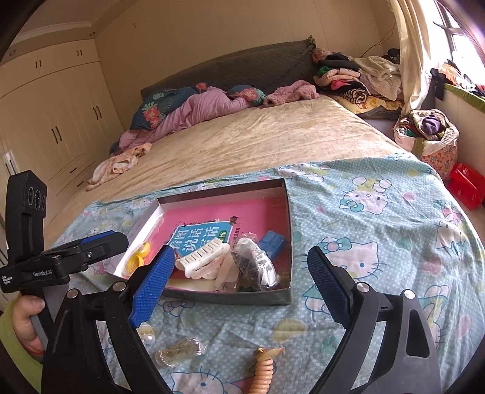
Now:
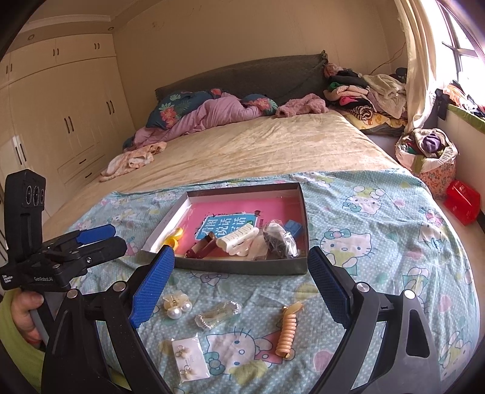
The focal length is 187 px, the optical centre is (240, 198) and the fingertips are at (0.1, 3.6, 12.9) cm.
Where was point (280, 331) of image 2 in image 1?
[252, 377]
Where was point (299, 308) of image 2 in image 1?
[278, 352]
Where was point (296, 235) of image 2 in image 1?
[275, 253]
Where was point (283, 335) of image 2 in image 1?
[256, 382]
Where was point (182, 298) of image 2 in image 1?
[143, 329]
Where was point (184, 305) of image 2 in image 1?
[145, 337]
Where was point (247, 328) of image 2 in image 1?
[214, 370]
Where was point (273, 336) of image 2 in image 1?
[244, 383]
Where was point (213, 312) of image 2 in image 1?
[173, 350]
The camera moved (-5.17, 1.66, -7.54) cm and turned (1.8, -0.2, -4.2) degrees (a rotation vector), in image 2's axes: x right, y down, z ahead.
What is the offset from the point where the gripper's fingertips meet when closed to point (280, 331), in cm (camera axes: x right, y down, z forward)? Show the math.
Same point in image 1: (252, 377)
Lens distortion: too large to triangulate
Depth ≈ 19.5 cm
Right of the camera ≈ 5.1 cm
Down from the camera ≈ 17.3 cm
Offset = (right, down, depth) − fingertips = (5.1, 17.3, 19.5) − (0.1, 3.6, 12.9) = (5.0, 13.7, 6.6) cm
Would closing now pinch that exact spot? no
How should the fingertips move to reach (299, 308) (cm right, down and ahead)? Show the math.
Same point in image 1: (278, 352)
Lens distortion: too large to triangulate
Depth ≈ 20.4 cm
Right of the camera ≈ 7.6 cm
Down from the camera ≈ 14.3 cm
Offset = (right, down, depth) − fingertips = (7.6, 14.3, 20.4) − (0.1, 3.6, 12.9) = (7.5, 10.7, 7.5) cm
Would closing now pinch that exact spot? no
